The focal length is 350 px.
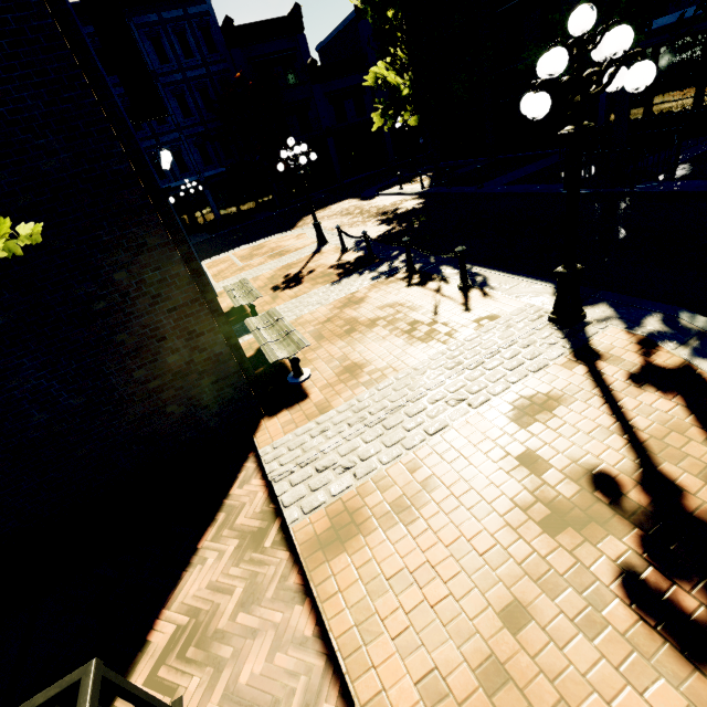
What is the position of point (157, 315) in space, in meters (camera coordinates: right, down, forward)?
(-2.41, -0.47, 4.34)

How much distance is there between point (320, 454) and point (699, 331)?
16.7 ft

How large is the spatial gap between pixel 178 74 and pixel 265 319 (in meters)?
25.7

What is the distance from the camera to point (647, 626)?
2.40m

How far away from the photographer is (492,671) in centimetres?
243

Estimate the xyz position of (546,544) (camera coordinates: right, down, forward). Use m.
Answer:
(1.63, 1.61, 2.98)

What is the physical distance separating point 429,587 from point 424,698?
689 mm

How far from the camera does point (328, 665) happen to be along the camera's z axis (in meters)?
2.79

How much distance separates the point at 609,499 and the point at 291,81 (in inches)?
1262

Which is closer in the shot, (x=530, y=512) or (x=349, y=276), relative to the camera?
(x=530, y=512)

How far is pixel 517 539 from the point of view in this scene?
3076mm

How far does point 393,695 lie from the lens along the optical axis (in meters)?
2.45

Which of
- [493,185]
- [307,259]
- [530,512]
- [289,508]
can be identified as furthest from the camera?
[493,185]

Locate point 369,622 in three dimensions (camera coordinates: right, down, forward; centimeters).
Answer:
(13, 217, 285)

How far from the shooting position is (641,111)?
13977 mm

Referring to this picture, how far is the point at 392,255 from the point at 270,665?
944 cm

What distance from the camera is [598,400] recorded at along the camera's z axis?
408 cm

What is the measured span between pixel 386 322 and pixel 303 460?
3497 millimetres

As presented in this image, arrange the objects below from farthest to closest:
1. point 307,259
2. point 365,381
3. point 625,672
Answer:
1. point 307,259
2. point 365,381
3. point 625,672

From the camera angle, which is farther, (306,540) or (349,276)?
(349,276)

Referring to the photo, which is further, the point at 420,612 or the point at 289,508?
the point at 289,508

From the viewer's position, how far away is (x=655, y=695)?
84.4 inches

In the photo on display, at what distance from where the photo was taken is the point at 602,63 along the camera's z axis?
9.27 m
